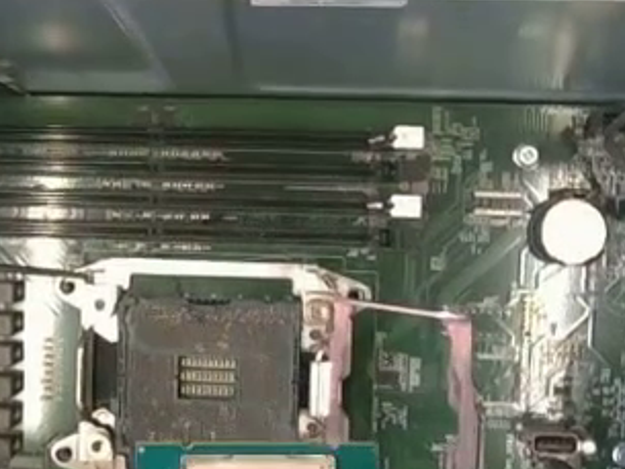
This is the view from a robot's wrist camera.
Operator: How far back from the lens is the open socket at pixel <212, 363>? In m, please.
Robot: 0.263
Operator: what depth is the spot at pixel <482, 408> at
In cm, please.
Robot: 27.2
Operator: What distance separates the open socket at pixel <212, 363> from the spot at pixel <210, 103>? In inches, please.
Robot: 3.4
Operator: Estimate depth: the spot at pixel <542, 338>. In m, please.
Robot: 0.272
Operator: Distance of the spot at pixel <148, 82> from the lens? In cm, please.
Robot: 25.0
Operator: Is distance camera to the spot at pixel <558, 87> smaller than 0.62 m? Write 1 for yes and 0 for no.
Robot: 1
